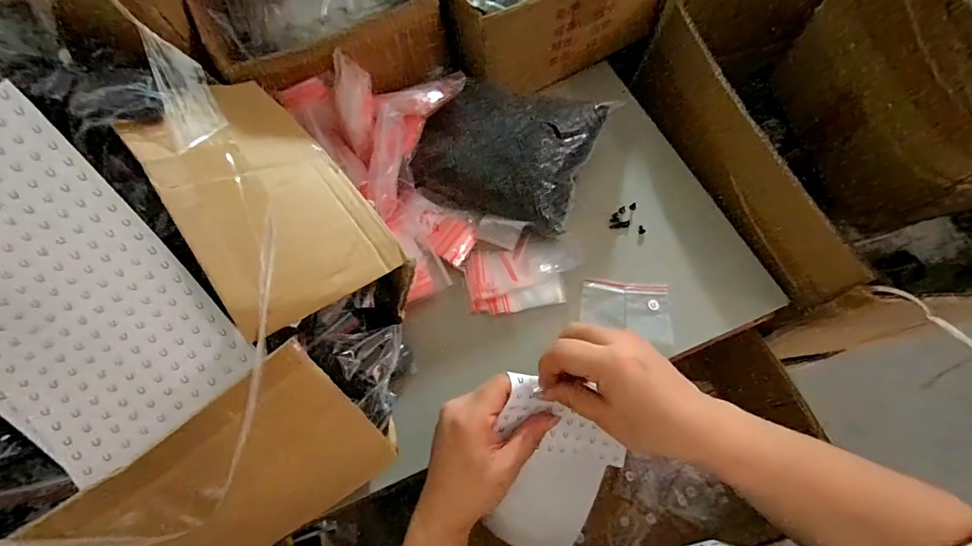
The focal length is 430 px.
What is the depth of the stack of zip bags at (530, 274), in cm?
42.1
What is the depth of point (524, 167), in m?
0.397
